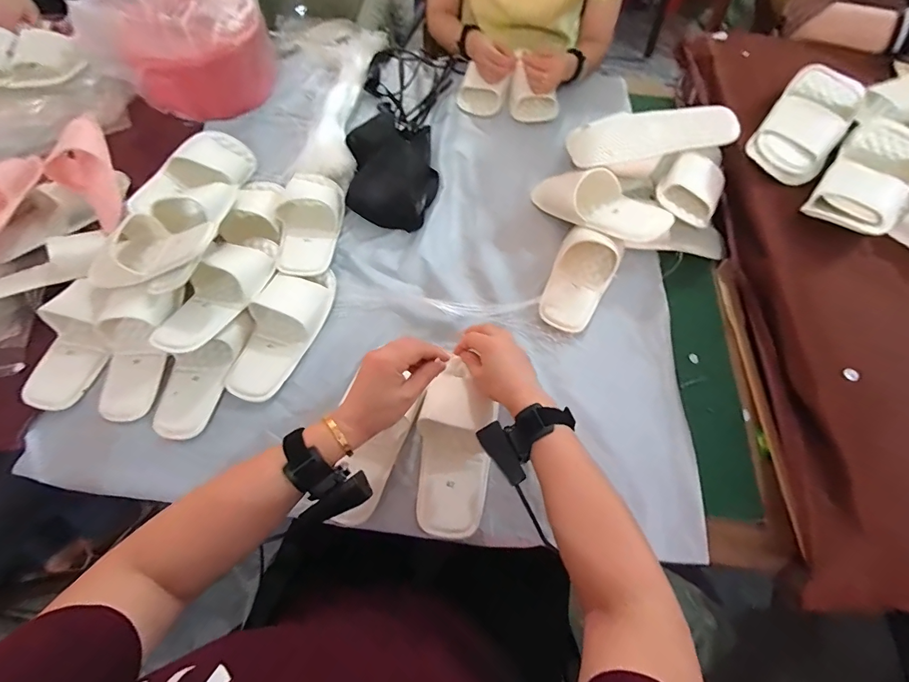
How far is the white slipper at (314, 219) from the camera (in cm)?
68.2
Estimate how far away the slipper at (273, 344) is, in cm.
60.0
